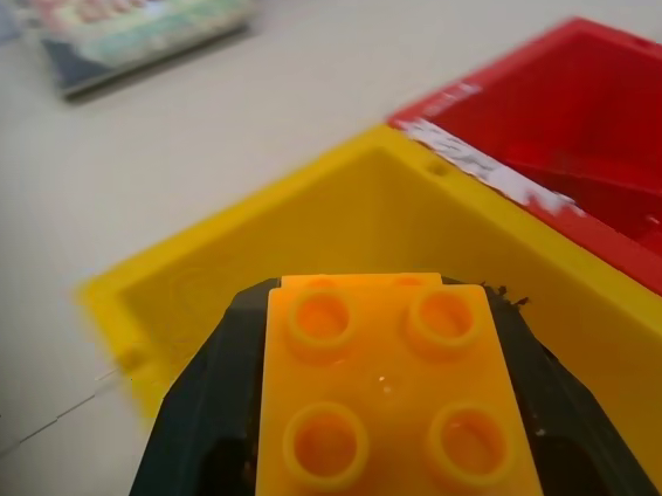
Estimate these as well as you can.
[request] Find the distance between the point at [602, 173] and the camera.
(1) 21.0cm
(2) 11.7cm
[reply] (1) 21.0cm
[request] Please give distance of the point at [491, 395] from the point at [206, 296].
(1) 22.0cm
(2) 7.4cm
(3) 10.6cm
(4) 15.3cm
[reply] (3) 10.6cm
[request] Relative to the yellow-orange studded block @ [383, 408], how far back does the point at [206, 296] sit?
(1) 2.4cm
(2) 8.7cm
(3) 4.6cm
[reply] (2) 8.7cm
